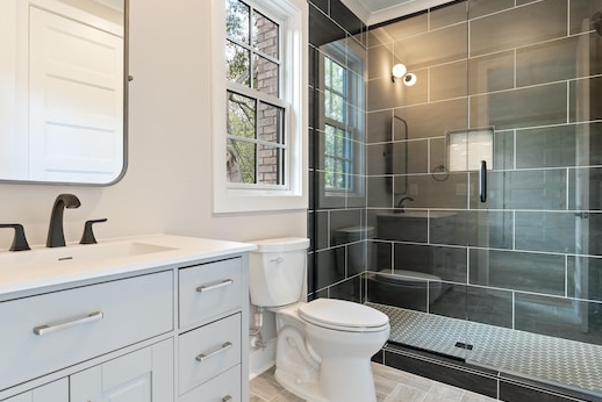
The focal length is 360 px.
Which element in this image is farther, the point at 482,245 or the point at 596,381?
the point at 482,245

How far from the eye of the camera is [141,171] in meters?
1.44

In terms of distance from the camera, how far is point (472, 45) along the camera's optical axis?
2841 mm

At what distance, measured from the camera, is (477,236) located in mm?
2894

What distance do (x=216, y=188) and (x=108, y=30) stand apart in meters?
0.80

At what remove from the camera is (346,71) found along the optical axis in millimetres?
2891

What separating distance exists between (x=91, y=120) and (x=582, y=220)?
9.76 ft

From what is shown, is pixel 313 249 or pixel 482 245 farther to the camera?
pixel 482 245

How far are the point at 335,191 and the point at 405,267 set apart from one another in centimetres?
96

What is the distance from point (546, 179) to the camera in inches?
105

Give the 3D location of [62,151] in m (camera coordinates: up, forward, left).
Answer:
(0.17, 1.18, 0.81)

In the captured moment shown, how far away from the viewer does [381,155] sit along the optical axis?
317 centimetres

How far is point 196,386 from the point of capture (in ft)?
3.52

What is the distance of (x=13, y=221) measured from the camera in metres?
1.07

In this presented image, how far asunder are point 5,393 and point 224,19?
173cm

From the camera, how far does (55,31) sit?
1.16 meters

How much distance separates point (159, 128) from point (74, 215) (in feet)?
1.64

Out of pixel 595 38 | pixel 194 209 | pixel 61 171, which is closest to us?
pixel 61 171

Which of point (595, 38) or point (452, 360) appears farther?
point (595, 38)

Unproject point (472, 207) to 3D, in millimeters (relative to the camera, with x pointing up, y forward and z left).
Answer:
(-47, 2895, -1312)

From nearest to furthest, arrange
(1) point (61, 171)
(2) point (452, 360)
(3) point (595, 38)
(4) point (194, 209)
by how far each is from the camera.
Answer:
1. (1) point (61, 171)
2. (4) point (194, 209)
3. (2) point (452, 360)
4. (3) point (595, 38)

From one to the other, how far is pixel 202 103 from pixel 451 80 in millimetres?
2102

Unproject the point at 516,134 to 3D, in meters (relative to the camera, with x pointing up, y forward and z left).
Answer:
(0.49, 2.76, -1.56)
